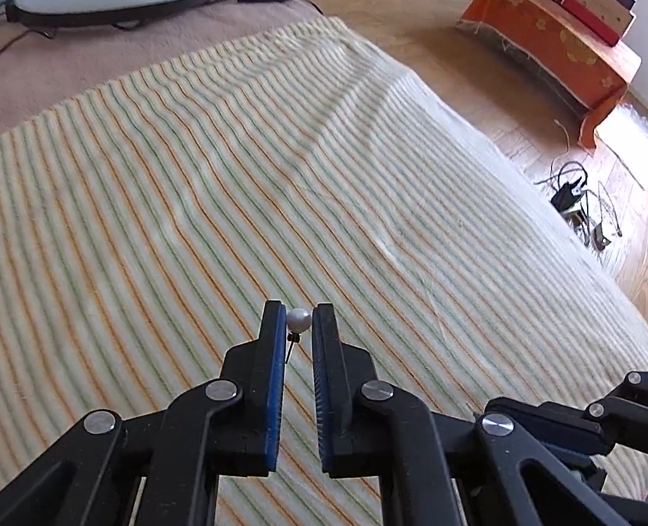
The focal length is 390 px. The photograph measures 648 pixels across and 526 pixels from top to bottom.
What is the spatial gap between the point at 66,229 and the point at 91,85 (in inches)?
5.55

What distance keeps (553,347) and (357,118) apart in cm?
22.4

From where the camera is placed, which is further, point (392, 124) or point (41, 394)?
point (392, 124)

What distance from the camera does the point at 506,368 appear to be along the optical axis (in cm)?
21.3

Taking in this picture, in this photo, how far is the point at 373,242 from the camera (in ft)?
0.77

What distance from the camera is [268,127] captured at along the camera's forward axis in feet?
0.84

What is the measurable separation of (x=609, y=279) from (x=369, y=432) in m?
0.34

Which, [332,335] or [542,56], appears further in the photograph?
[542,56]

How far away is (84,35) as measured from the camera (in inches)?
10.64

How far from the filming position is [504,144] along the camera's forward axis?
96.0 cm

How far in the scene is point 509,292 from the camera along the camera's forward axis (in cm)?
24.2

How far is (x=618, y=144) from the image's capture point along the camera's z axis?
129.1 centimetres

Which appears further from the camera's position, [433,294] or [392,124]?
[392,124]

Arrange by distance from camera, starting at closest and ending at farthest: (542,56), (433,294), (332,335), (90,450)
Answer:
(90,450) → (332,335) → (433,294) → (542,56)

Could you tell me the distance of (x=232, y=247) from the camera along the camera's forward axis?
20.5 centimetres

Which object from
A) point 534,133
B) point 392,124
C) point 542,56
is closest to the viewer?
point 392,124

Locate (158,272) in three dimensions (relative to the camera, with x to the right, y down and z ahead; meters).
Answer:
(-0.083, 0.006, 0.185)

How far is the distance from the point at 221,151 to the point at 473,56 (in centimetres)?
136.7

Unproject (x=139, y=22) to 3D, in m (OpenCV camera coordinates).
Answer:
(-0.179, -0.232, 0.298)

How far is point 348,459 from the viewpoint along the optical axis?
71 mm

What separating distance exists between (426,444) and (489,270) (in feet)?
0.67

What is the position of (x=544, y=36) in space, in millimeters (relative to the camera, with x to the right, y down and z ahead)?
(851, -808, 1114)

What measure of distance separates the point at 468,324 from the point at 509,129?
3.318ft
